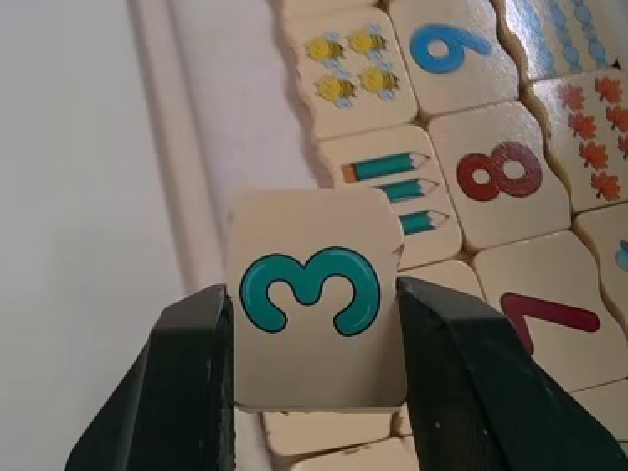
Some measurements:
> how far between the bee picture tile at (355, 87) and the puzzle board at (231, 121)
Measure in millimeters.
Best guess: 33 millimeters.
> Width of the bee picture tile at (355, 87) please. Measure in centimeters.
It's about 2.7 centimeters across.
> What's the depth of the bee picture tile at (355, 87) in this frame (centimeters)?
It's roughly 16.8 centimeters from the lens.
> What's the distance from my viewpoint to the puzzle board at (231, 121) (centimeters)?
Maybe 16.8 centimeters.
